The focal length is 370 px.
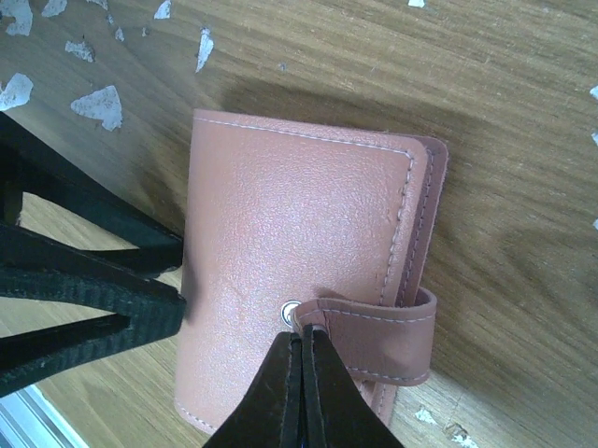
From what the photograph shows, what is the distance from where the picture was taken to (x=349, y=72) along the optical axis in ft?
0.347

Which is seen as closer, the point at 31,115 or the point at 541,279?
the point at 541,279

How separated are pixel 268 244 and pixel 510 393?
0.077 metres

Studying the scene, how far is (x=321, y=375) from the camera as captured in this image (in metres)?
0.068

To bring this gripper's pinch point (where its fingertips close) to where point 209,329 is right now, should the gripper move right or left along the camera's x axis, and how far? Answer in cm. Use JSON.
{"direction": "left", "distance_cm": 2.9}

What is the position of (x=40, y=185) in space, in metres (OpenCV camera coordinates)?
(-0.085, -0.013, 0.119)

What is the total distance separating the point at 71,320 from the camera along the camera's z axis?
18.7 cm

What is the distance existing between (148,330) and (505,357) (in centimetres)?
10.3

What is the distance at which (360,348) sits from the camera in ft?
0.309

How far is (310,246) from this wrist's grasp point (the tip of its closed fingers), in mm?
27

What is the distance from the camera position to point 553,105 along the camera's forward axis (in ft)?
0.280

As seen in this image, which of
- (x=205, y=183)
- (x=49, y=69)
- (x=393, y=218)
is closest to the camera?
(x=393, y=218)

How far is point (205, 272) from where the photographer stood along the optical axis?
113mm

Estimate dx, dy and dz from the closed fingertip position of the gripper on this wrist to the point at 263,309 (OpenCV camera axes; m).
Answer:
(-0.011, -0.009, 0.011)

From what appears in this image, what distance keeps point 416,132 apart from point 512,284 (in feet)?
0.156

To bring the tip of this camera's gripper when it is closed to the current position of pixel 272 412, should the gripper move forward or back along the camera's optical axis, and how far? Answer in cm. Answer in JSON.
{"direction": "back", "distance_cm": 3.9}

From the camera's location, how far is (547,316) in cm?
9.2

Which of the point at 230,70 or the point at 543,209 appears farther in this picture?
the point at 230,70

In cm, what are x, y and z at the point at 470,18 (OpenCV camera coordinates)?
(4.3, -5.2, 9.0)

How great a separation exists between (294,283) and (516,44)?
8.1 centimetres

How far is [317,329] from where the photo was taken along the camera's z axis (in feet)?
0.303

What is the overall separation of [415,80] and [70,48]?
0.150 meters

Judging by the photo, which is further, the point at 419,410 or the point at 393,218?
the point at 419,410

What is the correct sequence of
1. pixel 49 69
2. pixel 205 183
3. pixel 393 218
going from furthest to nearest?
pixel 49 69 > pixel 205 183 > pixel 393 218

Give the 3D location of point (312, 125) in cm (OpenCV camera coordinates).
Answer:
(0.3, -2.5, 9.2)

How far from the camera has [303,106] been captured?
0.373ft

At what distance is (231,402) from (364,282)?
6.4cm
